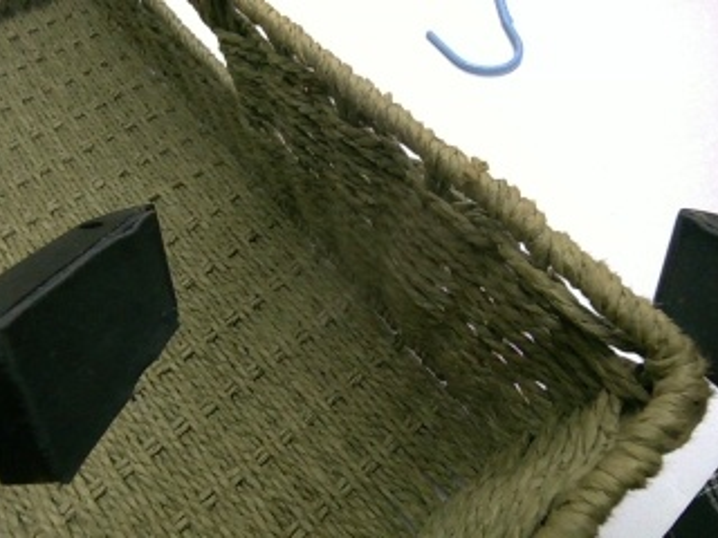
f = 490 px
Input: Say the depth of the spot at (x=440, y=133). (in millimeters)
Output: 264 millimeters.
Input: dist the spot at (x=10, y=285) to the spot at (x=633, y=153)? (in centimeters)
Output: 29 centimeters.
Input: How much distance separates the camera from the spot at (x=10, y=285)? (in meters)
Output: 0.06 meters.
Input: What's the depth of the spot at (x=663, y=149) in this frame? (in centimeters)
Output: 27 centimeters.
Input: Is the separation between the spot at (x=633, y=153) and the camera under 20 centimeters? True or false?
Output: False.
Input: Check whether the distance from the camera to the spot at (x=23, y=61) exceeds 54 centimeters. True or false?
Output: False.
